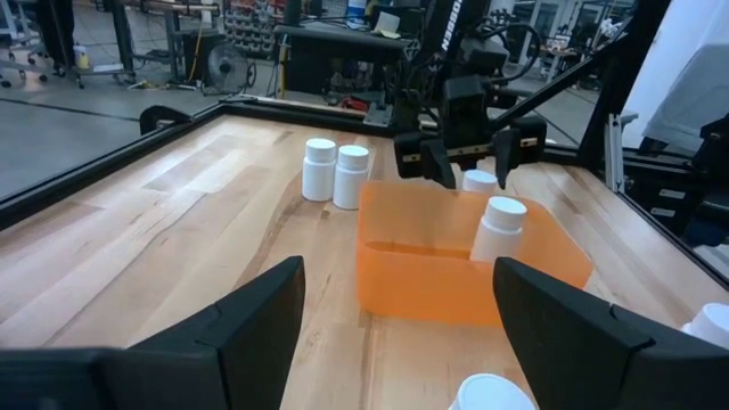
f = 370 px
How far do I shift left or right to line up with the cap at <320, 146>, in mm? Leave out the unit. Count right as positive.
-66
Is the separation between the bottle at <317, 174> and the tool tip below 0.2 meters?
No
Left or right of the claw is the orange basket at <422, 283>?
right
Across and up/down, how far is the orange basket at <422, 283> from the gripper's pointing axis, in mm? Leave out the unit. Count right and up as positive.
(31, -95)
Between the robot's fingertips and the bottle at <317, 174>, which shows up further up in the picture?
The bottle at <317, 174>
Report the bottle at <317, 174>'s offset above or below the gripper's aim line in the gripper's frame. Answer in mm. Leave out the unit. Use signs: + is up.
-57
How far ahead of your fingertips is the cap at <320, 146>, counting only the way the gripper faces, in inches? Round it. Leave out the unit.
13
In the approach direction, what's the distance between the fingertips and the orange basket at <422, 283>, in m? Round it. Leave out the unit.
0.15
